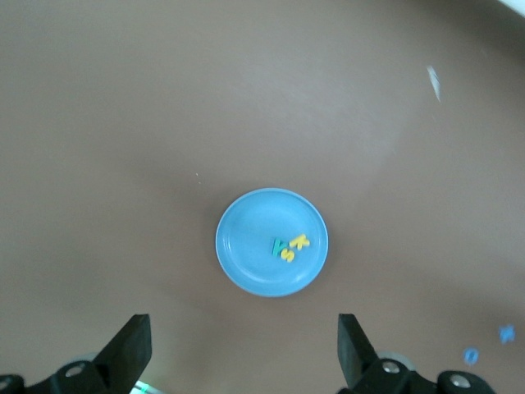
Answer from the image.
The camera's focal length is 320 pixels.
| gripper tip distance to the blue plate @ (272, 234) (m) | 0.42 |
